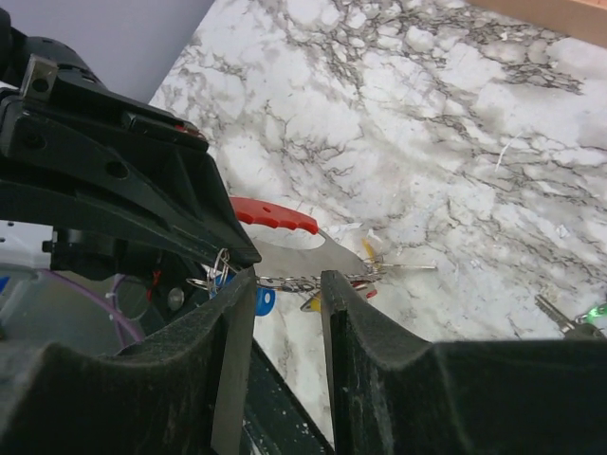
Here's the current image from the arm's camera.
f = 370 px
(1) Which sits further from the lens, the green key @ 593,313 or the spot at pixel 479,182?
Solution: The spot at pixel 479,182.
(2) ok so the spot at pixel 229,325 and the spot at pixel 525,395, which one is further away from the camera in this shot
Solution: The spot at pixel 229,325.
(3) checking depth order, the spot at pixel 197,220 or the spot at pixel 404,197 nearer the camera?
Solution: The spot at pixel 197,220.
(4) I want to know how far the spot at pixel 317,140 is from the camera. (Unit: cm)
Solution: About 43.5 centimetres.
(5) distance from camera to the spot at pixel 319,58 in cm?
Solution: About 46.2 centimetres.
